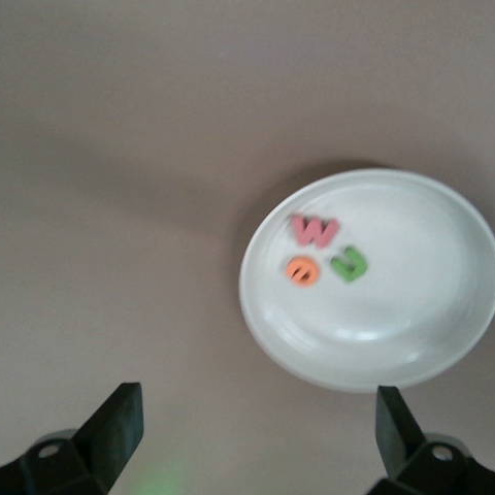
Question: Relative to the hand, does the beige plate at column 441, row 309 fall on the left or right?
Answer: Right.

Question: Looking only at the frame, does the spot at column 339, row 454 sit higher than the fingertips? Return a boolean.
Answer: False.

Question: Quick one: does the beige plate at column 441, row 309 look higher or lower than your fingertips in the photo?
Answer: Higher.

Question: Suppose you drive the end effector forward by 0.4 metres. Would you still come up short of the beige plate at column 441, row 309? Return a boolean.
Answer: False

